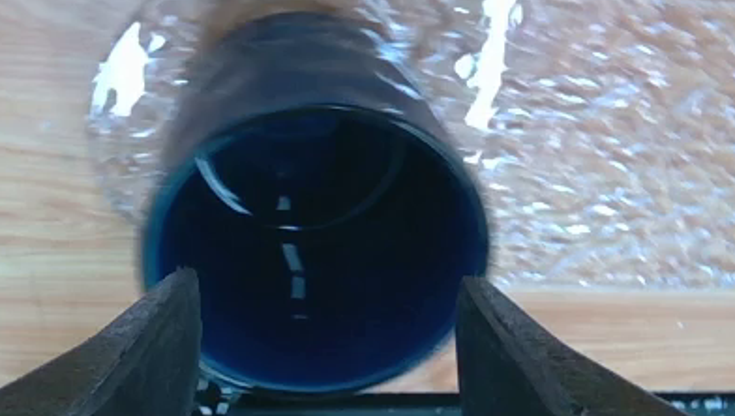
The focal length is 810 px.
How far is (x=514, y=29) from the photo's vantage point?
272 millimetres

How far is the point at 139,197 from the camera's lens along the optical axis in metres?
0.285

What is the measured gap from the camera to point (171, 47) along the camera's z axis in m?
0.259

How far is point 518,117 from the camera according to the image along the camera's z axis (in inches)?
11.40

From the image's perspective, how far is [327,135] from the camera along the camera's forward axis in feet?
0.874

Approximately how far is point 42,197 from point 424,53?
5.60 inches

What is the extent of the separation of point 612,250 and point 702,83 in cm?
7.3

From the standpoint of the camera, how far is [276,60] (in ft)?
0.699

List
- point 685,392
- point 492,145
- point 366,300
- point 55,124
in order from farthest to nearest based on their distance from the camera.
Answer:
point 685,392 > point 492,145 > point 55,124 > point 366,300

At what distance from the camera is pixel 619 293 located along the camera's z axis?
339 millimetres

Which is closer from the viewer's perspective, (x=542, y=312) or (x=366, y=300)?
(x=366, y=300)

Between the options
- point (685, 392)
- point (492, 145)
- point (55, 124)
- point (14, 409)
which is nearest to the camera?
point (14, 409)

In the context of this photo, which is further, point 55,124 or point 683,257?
point 683,257

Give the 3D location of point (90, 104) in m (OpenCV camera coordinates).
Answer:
(-0.092, -0.035, 0.265)

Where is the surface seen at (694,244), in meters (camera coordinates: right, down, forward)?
(0.131, 0.015, 0.331)

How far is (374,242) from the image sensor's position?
256 millimetres

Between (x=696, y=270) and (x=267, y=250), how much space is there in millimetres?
184

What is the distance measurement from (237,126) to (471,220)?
2.50 inches

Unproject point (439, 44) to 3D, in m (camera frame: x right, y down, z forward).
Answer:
(0.024, -0.055, 0.271)

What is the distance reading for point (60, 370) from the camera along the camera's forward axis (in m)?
0.096

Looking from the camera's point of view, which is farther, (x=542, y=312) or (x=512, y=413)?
(x=542, y=312)

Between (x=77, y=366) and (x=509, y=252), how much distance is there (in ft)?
0.787

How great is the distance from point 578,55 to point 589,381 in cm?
20.4
